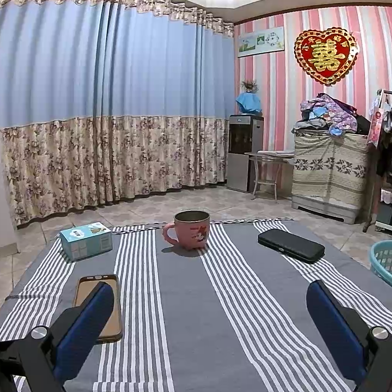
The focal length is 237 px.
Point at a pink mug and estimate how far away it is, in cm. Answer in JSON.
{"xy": [190, 229], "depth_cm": 49.0}
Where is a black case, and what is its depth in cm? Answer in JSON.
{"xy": [291, 245], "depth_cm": 50.8}
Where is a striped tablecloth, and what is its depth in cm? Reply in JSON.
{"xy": [228, 318], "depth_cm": 31.3}
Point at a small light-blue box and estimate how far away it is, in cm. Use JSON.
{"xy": [87, 240], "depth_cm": 45.2}
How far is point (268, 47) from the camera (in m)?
2.540
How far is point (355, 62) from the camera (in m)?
1.837
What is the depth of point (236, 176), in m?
3.155
